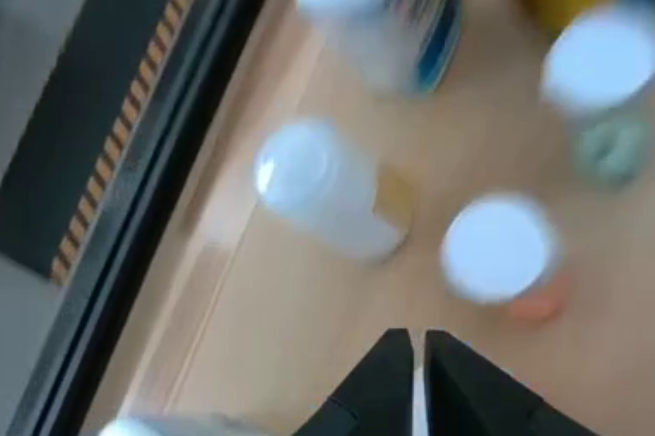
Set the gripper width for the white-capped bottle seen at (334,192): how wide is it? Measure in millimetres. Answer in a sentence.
The breadth of the white-capped bottle seen at (334,192) is about 31 millimetres.

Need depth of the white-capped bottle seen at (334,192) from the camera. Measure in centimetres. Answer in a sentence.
The white-capped bottle seen at (334,192) is at a depth of 17.3 centimetres.

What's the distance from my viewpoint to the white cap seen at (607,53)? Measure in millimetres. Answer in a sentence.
The distance from the camera to the white cap seen at (607,53) is 140 millimetres.

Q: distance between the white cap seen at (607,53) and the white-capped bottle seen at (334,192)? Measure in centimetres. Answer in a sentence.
Between the white cap seen at (607,53) and the white-capped bottle seen at (334,192), the distance is 8.5 centimetres.

